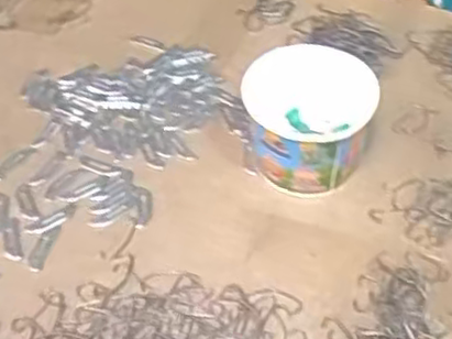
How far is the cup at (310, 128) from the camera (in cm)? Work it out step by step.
Edges: (309, 43), (309, 194)
Physical size ≈ 11.3 cm
Size in the image = 194 − 43 = 151 px
Focal length ≈ 760 px
Depth = focal length × physical size ÷ size in the image = 760 × 11.3 ÷ 151 = 56.9 cm
